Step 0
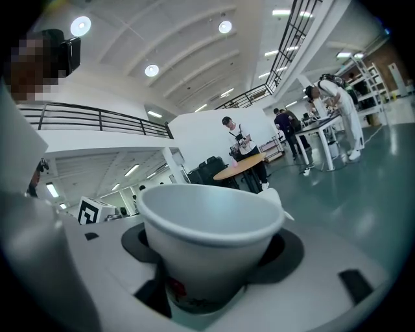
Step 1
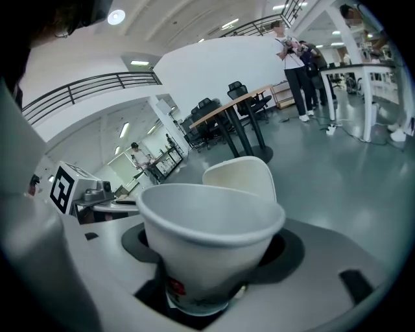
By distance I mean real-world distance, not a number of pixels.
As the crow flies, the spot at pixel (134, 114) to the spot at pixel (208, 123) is 3.34 metres.
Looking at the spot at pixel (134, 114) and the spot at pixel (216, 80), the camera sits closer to the spot at pixel (216, 80).
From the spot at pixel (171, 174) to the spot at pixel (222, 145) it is 1.53 metres.
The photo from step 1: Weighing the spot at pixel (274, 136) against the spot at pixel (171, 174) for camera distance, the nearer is the spot at pixel (274, 136).
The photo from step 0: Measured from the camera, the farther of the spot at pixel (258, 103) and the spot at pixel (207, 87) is the spot at pixel (207, 87).
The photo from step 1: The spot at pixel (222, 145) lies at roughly 2.17 metres from the camera.
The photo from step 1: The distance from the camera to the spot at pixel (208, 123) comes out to 2.35 metres.
